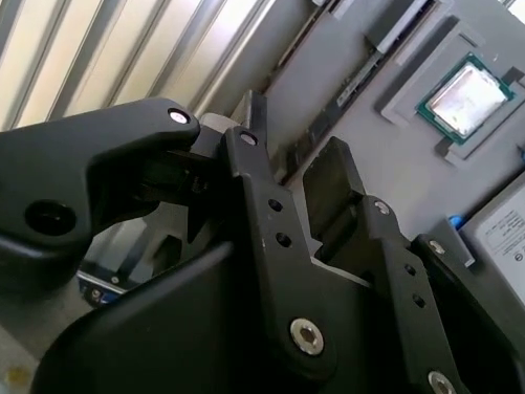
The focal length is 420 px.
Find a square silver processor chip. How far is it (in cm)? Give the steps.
Position in the image: (471, 95)
Edges: (445, 123), (492, 76)
Span in the image = √((492 − 445)² + (123 − 76)²) = 66 px
Physical span ≈ 3.2 cm
Distance from the camera = focal length × physical span / span in the image = 420 × 3.2 / 66 = 20.4 cm
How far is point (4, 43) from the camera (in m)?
0.21
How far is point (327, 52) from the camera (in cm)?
20.6
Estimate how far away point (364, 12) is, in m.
0.20
